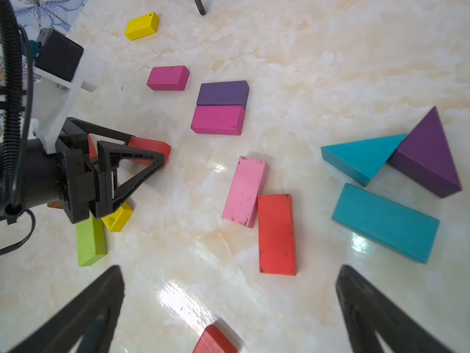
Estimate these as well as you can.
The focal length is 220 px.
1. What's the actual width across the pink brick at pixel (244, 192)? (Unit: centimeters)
2.9 cm.
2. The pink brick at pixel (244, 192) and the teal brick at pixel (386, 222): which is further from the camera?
The pink brick.
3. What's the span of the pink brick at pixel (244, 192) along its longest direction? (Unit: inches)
2.4 in.
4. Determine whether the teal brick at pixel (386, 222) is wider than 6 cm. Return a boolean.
False
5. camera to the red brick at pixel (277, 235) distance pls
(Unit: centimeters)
18.6 cm.
